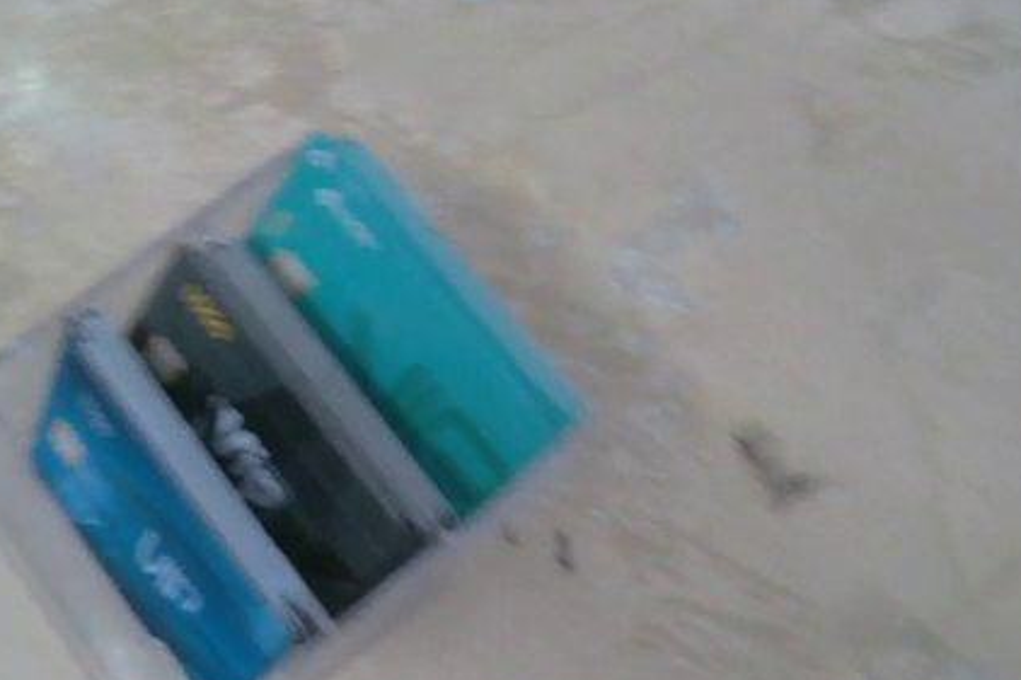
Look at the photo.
Query: Measure the pocketed blue credit card seen at (192,562) for me, longest side.
Result: I make the pocketed blue credit card seen at (192,562) about 8.7cm.
Query: Range to the pocketed blue credit card seen at (192,562)?
Result: I'd say 21.8cm.
